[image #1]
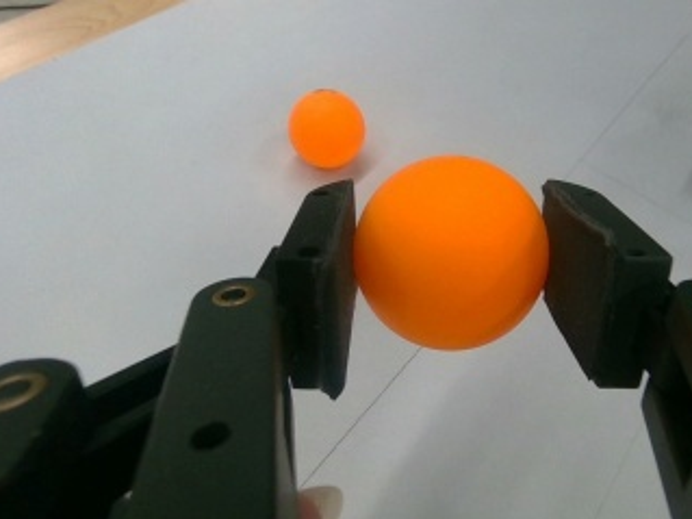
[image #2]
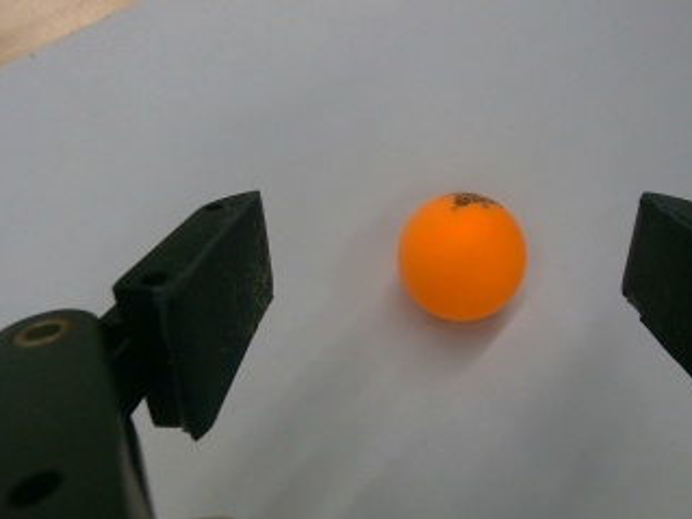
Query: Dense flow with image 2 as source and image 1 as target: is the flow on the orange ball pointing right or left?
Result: left
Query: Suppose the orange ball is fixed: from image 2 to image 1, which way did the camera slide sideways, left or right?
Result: right
